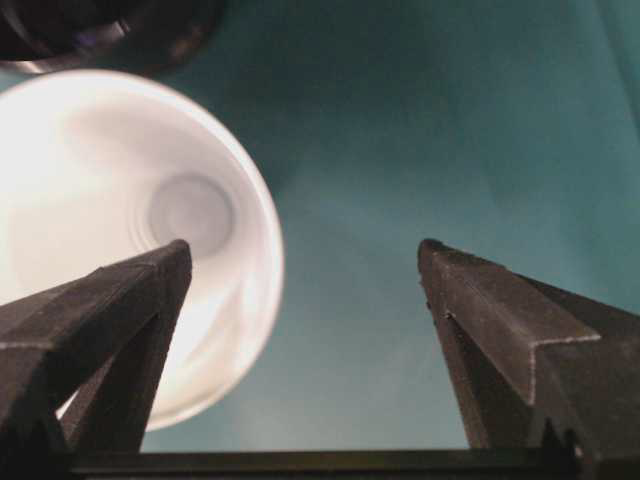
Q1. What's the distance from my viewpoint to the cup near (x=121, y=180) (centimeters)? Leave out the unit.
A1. 21.0

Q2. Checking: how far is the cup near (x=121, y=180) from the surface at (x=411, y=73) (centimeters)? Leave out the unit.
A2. 9.9

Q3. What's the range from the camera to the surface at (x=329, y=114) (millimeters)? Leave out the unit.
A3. 211

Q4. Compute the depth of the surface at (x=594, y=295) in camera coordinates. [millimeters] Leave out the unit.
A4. 219

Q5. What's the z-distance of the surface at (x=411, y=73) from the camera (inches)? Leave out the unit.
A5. 8.2

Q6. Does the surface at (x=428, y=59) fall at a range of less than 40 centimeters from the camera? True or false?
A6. true

